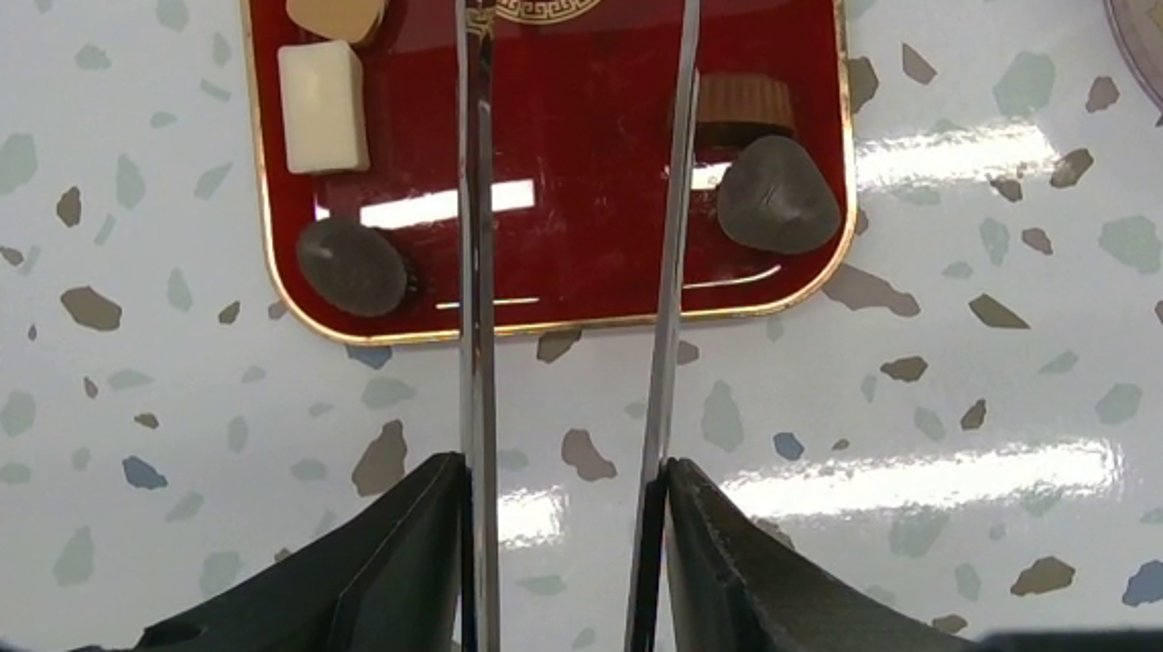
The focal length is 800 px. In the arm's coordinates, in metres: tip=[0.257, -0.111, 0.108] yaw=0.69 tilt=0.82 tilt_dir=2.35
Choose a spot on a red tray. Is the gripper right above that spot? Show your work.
Red tray: pixel (586, 55)
Spot straight below the gripper: (604, 414)
Offset right in the image ≈ -0.006 m
Offset up in the image ≈ 0.107 m
Image right, in the arm's axes = (cos(yaw), sin(yaw)) = (cos(0.69), sin(0.69)) = (0.771, 0.637)
Image up, in the arm's axes = (-sin(yaw), cos(yaw)) = (-0.637, 0.771)
Move = offset right * image right + offset up * image up = -0.006 * (0.771, 0.637) + 0.107 * (-0.637, 0.771) = (-0.073, 0.079) m
Target = tip + move = (0.257, -0.111) + (-0.073, 0.079) = (0.184, -0.032) m
Distance to move = sqrt((-0.073)^2 + 0.079^2) = 0.108 m
Lined up (within 0.02 m)? 0.108 >= 0.02, so no
